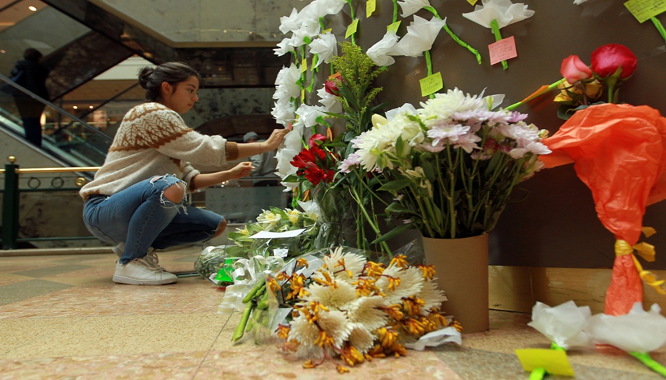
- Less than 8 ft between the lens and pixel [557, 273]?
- Yes.
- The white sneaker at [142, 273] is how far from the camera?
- Approximately 7.4 ft.
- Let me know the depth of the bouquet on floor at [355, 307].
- Approximately 4.1 ft.
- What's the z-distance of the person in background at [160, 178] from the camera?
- Approximately 7.2 ft.
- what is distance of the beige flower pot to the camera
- Approximately 4.6 ft.
